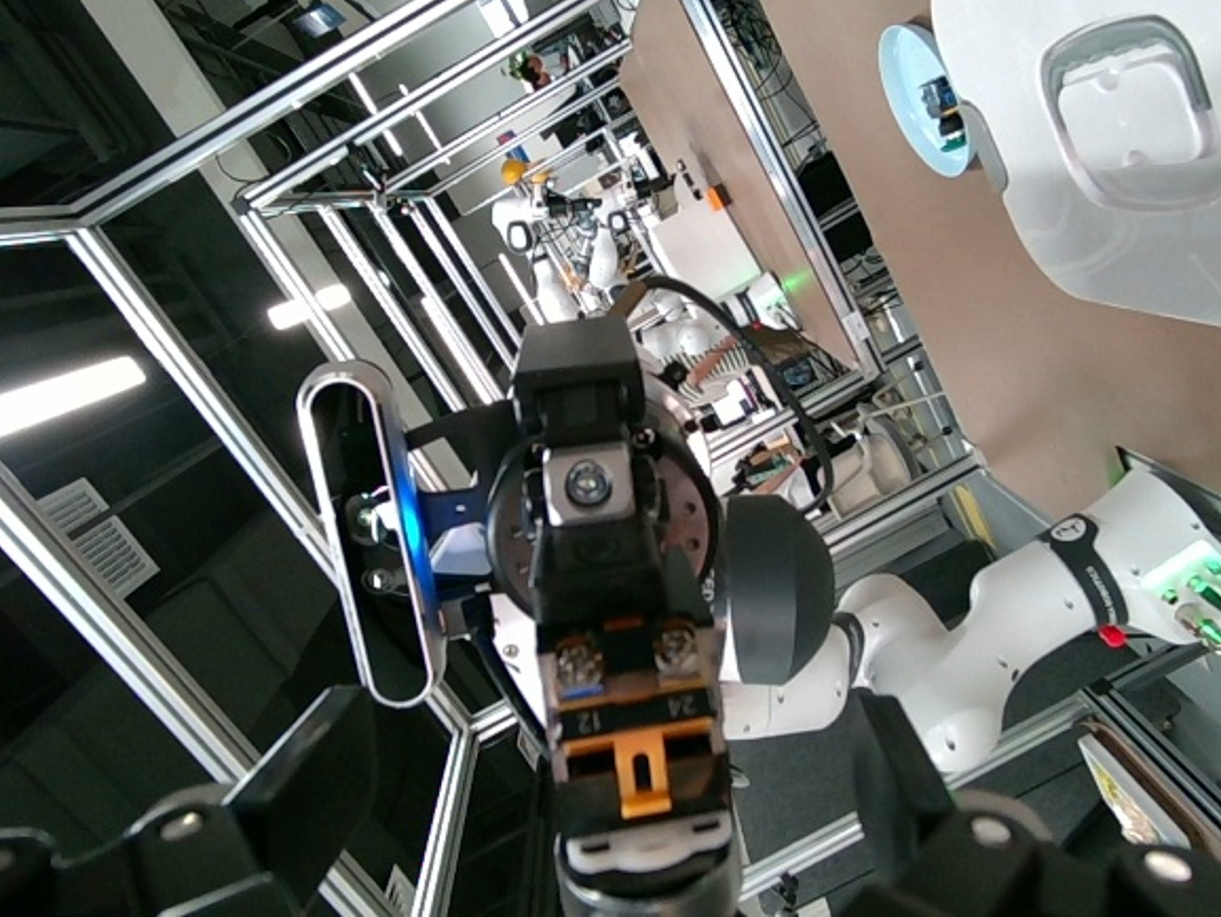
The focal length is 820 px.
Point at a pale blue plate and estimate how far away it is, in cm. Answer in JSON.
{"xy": [907, 51], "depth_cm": 93.8}
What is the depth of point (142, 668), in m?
0.91
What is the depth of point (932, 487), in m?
1.69
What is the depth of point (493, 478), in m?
0.28
